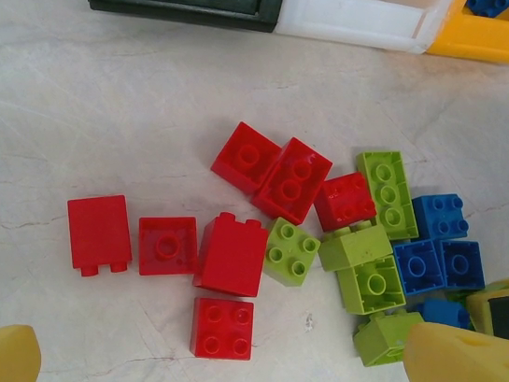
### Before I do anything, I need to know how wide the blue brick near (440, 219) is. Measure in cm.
3 centimetres

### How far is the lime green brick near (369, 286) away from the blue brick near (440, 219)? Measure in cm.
8 centimetres

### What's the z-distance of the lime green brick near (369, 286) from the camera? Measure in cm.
23 centimetres

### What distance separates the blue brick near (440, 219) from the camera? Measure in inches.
10 inches

